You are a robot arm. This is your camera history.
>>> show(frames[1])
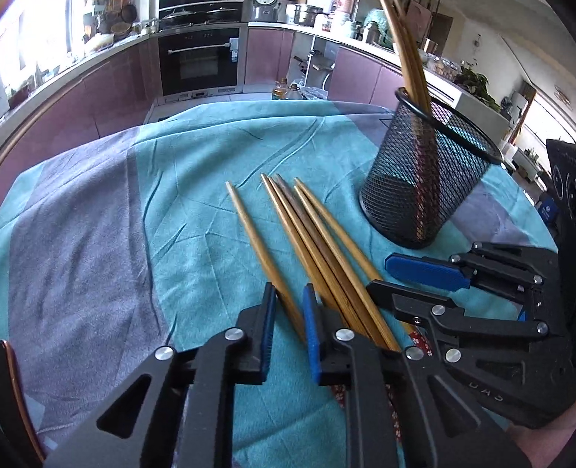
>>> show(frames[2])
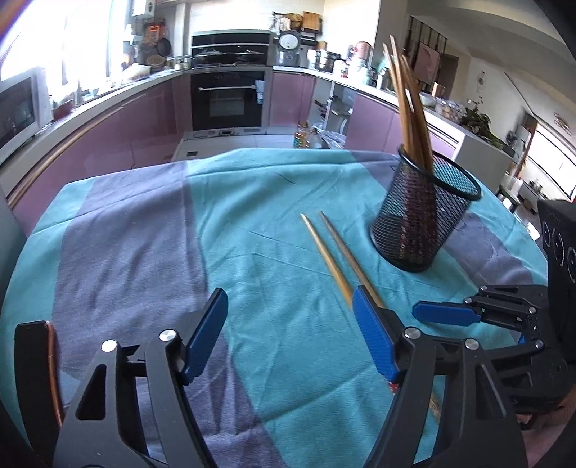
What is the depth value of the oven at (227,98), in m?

1.937 meters

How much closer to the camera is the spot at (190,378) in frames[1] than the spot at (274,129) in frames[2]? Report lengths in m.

2.278 meters

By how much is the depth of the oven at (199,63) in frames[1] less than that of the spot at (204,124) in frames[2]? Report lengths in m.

0.447 meters

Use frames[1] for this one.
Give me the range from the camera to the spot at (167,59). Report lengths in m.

1.453 meters

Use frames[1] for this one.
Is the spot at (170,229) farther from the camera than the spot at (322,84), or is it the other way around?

The spot at (322,84)

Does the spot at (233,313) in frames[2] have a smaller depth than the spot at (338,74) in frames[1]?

Yes

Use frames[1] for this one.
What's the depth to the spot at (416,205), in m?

0.143 meters

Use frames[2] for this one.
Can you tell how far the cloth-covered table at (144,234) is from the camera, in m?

0.186 meters

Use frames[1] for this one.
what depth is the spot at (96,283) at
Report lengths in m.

0.112 meters

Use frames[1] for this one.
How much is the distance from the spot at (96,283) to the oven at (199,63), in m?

2.369 meters

